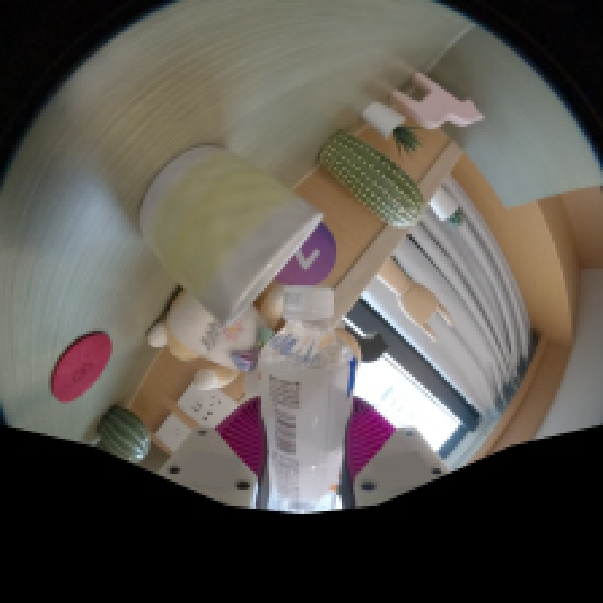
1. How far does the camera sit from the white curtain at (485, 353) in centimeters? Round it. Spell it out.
Seventy-nine centimetres.
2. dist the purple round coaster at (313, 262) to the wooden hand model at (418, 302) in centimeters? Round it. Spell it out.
Twenty-nine centimetres.
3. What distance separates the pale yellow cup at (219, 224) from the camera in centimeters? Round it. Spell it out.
Ten centimetres.
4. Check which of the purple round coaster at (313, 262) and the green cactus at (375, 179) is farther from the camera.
The purple round coaster.
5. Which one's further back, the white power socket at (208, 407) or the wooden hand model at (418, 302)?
The wooden hand model.
